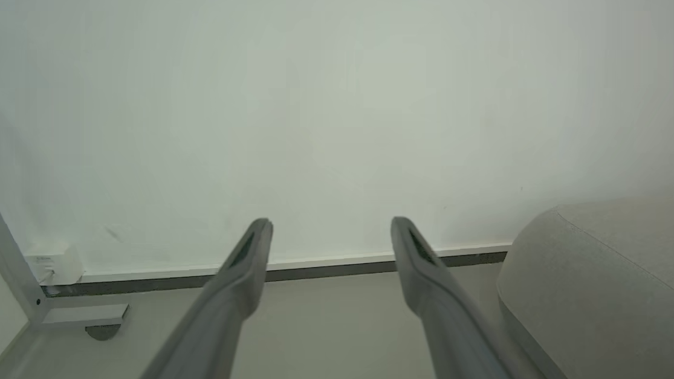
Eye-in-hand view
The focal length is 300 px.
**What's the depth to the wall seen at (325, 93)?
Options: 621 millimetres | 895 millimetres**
621 millimetres

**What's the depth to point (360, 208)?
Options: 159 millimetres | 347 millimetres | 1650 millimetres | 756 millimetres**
756 millimetres

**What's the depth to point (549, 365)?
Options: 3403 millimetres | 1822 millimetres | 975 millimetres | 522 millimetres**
522 millimetres

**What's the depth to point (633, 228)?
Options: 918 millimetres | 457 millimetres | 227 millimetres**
457 millimetres

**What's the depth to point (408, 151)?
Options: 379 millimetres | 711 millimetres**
711 millimetres

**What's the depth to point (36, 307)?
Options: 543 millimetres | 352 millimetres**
543 millimetres

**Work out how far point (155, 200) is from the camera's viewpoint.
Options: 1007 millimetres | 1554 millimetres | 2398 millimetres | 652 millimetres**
652 millimetres

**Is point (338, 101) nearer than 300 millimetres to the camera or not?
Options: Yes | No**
No

